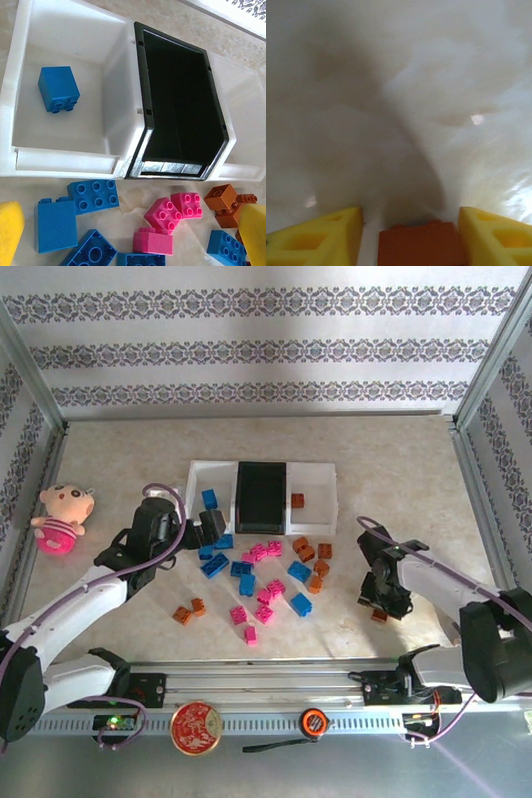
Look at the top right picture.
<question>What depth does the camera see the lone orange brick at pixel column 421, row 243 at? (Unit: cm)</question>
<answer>7.8 cm from the camera.</answer>
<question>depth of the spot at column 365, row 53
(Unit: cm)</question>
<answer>Approximately 6.9 cm.</answer>
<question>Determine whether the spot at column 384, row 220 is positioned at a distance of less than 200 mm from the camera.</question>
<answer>Yes.</answer>
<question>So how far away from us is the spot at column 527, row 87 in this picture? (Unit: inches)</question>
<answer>The spot at column 527, row 87 sits about 2.9 in away.</answer>
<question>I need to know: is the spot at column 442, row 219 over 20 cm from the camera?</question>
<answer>No.</answer>
